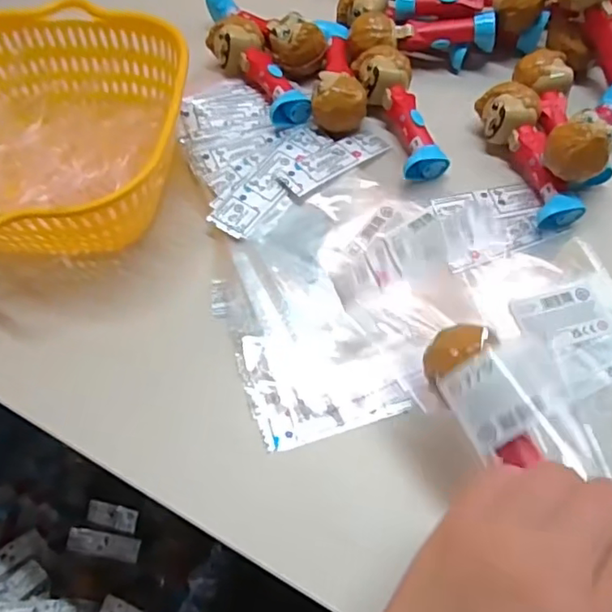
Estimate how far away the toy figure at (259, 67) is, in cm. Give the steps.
Opposite edges: (221, 19), (298, 125)
Physical size ≈ 10.7 cm
Apparent size = sqrt((298 - 221)^2 + (125 - 19)^2) = 131 px
Focal length ≈ 580 px
Depth = focal length * physical size / apparent size = 580 * 10.7 / 131 = 47.4 cm
